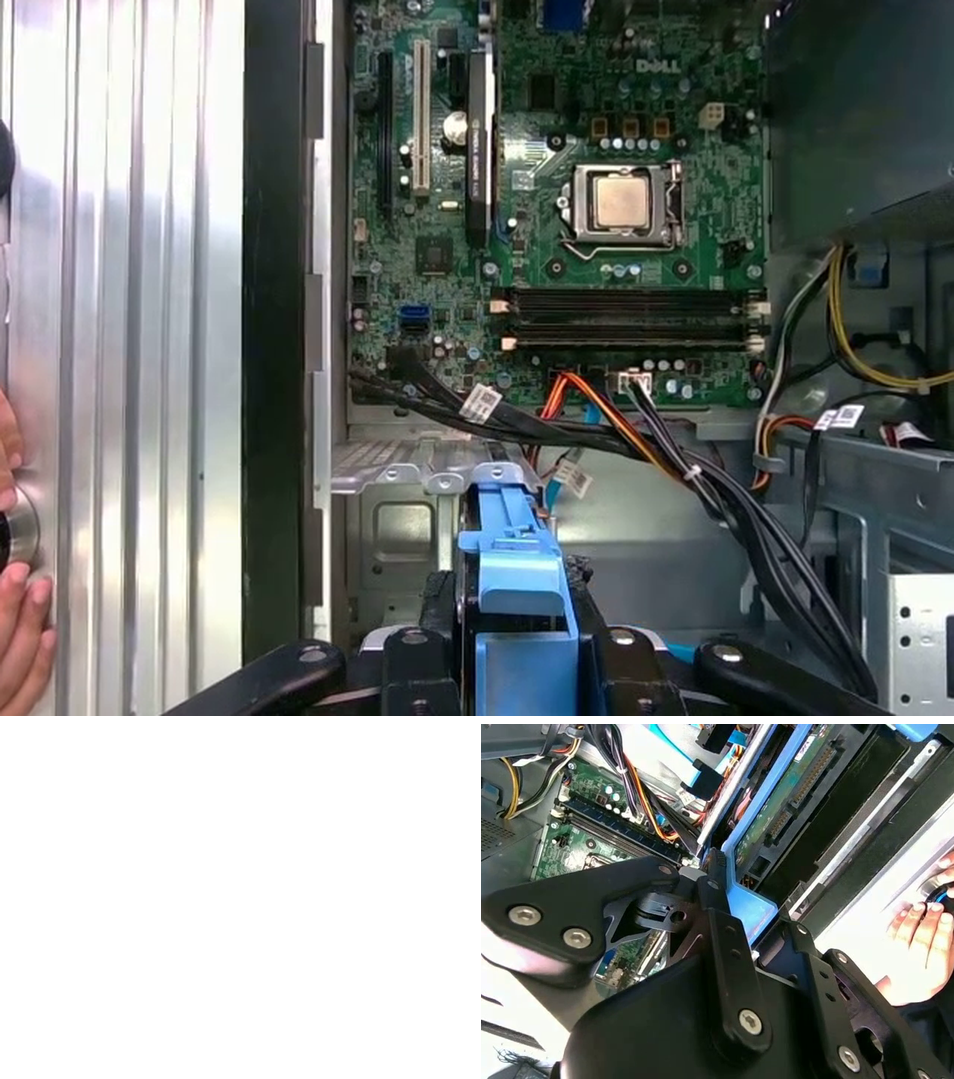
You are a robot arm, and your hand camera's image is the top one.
- How far does the motherboard at x=448, y=223 lie from the point of view of this shot (cm)? Use a full sentence.
- As far as I can tell, the motherboard at x=448, y=223 is 34.3 centimetres from the camera.
- Quick one: depth of the surface at x=126, y=318 (cm)? Use a full sentence.
- The camera's distance to the surface at x=126, y=318 comes out to 35.5 centimetres.
- Which of the surface at x=162, y=56 or the surface at x=257, y=340 is the shorter distance from the camera? Use a full sentence.
- When the surface at x=162, y=56 and the surface at x=257, y=340 are compared by distance to the camera, the closer is the surface at x=257, y=340.
